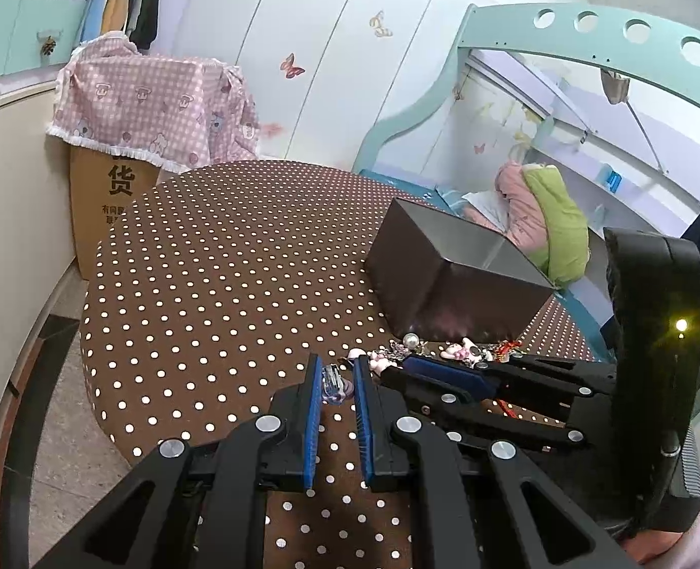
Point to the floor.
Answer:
[68, 416]

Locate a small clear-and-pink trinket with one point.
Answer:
(334, 383)

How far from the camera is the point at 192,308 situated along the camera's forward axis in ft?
0.55

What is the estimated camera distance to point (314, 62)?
1242 mm

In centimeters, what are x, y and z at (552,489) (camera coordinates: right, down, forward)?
(4.6, 4.5, 4.7)

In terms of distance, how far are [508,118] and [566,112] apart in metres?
0.46

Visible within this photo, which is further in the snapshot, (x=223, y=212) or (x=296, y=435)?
(x=223, y=212)

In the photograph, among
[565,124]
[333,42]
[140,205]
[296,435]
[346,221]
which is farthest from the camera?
[565,124]

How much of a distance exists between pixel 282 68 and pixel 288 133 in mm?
354

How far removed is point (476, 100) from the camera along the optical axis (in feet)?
4.96

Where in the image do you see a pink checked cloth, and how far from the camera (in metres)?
[144,106], 0.627 metres

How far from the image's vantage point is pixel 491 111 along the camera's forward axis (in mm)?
1571

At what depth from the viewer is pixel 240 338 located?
0.539 ft

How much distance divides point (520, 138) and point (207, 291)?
2216mm

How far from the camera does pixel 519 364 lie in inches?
6.09

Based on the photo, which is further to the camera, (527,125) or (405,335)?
(527,125)

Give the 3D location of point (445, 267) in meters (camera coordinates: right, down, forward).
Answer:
(0.058, -0.010, 0.181)

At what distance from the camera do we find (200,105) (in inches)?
26.45

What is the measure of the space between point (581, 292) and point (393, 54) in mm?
1654

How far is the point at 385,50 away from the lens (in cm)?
126.5
